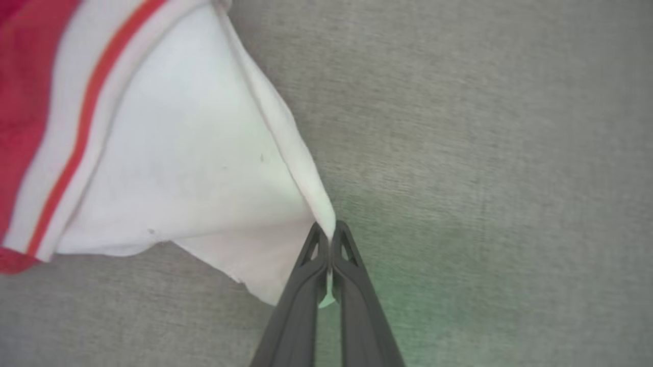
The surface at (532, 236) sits 12.1 centimeters from the camera.
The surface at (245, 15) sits 13.0 centimeters from the camera.
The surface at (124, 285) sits 10.7 centimeters from the camera.
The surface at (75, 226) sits 10.3 centimeters from the camera.
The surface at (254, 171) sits 10.2 centimeters from the camera.
